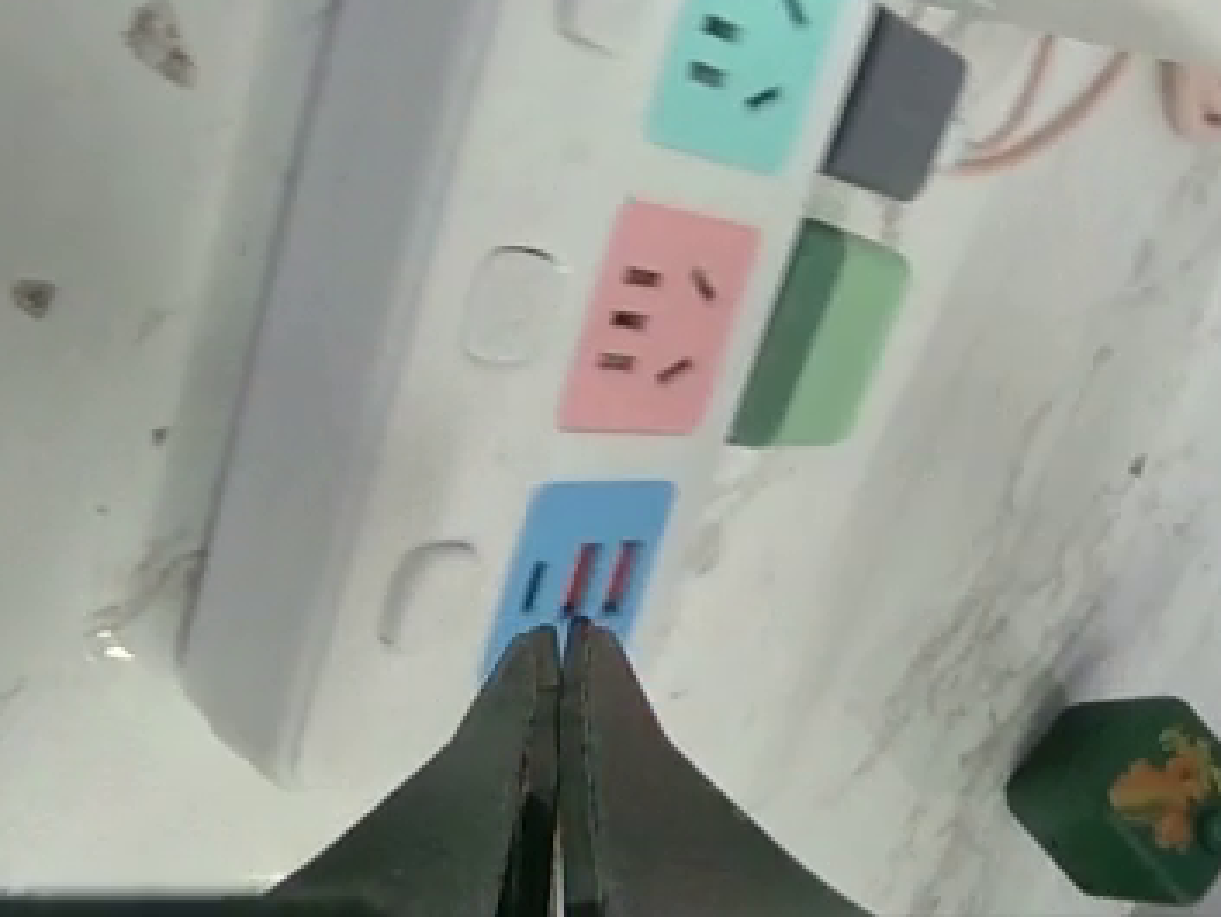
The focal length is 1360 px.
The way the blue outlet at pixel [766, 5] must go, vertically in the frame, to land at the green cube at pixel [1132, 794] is down.
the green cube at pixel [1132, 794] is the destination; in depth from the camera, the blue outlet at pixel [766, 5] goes farther
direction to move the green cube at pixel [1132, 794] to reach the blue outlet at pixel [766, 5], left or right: left
